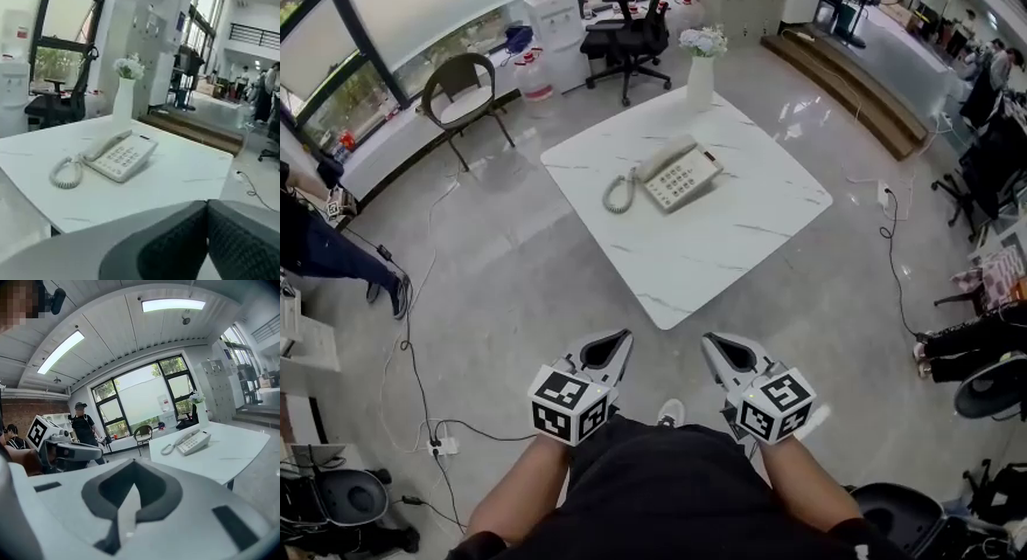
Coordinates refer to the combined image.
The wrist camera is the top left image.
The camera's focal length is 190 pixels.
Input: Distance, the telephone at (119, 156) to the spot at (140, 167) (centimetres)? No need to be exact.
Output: Looks like 8 cm.
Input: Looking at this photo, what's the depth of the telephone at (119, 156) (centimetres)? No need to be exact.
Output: 61 cm.
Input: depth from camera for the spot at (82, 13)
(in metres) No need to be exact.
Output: Estimated at 2.56 m.
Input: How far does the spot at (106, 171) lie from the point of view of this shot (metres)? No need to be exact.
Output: It's 0.56 m away.
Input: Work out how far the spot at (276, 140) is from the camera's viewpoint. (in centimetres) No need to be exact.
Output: 225 cm, roughly.
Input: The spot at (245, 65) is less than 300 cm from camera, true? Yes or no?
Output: No
